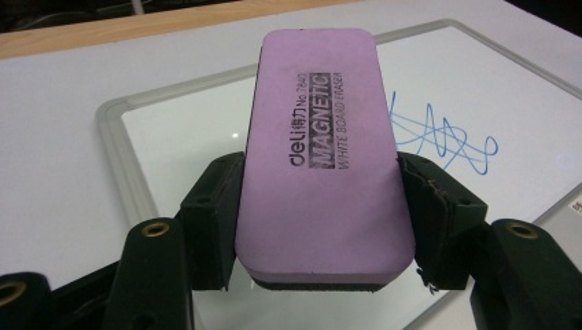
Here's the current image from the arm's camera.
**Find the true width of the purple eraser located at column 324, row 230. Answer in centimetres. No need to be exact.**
5

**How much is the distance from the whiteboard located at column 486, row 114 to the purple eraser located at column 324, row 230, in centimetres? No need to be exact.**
28

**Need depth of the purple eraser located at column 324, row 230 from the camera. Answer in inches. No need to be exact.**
3

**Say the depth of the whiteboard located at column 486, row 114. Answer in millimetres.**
285

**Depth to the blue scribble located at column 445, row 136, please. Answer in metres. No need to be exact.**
0.26

